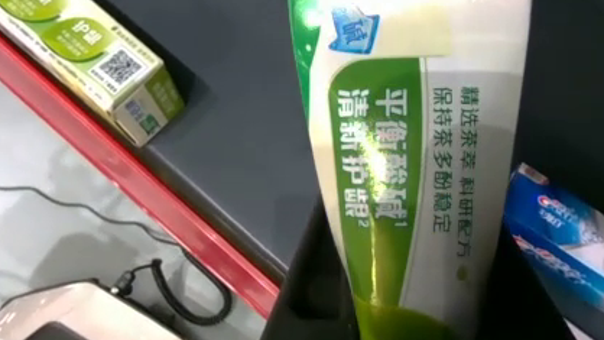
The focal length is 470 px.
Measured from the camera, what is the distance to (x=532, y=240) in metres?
0.248

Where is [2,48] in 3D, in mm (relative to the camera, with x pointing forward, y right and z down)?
(315, -178, -72)

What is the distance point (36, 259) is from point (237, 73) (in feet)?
3.667

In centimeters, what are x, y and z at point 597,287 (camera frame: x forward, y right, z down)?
(24.1, 16.1, 6.3)

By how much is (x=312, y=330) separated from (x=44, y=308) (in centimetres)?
103.6

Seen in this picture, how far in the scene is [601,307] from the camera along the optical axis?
25.3cm

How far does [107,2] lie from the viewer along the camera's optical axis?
0.323 meters

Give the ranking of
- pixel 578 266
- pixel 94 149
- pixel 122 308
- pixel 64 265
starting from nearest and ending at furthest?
1. pixel 578 266
2. pixel 94 149
3. pixel 122 308
4. pixel 64 265

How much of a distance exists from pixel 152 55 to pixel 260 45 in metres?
0.079

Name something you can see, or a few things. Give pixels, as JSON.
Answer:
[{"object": "green toothpaste box", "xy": [412, 151]}]

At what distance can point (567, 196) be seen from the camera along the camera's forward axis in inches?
9.66

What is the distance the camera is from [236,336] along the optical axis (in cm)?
114.3

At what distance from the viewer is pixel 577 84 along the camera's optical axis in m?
0.315

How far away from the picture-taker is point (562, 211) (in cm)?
24.3

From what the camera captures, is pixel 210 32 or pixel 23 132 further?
pixel 23 132

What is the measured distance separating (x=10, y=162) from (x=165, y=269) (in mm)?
472

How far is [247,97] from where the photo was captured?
29.9 cm

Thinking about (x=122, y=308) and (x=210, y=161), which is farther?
(x=122, y=308)
